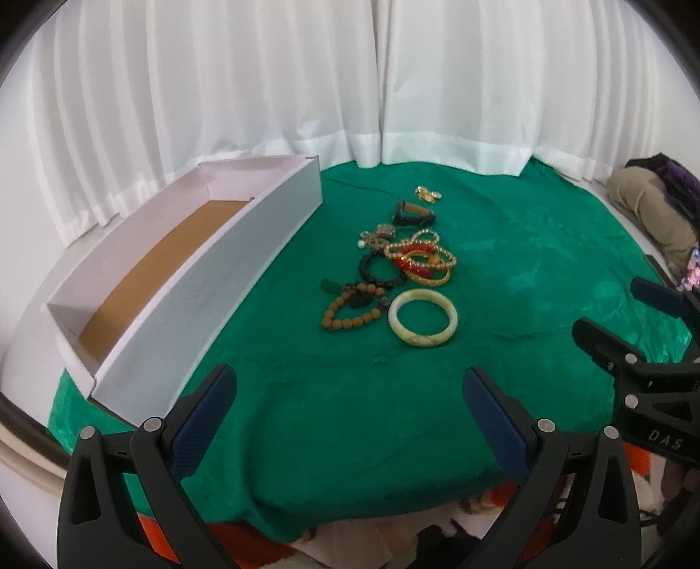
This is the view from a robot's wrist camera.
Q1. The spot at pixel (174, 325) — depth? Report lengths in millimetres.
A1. 226 millimetres from the camera.

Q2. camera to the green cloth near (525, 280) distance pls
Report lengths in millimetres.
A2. The depth is 335 millimetres.

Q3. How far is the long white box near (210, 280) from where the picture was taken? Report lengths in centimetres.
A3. Looks like 27.0 centimetres.

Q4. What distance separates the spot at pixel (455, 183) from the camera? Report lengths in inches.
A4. 22.4 inches or so.

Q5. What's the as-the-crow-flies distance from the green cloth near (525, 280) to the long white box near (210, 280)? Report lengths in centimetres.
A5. The distance is about 41.7 centimetres.

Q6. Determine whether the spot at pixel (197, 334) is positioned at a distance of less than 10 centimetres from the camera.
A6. No.

